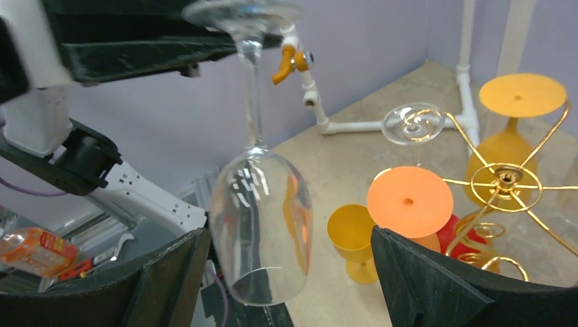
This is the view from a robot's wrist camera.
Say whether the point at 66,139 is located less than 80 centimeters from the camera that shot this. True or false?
True.

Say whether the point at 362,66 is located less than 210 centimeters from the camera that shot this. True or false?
True.

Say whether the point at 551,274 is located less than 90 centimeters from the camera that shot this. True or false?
True.

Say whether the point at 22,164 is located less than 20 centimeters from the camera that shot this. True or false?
False.

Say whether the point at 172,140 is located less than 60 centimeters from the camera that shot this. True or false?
False.

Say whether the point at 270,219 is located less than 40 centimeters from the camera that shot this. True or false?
True.

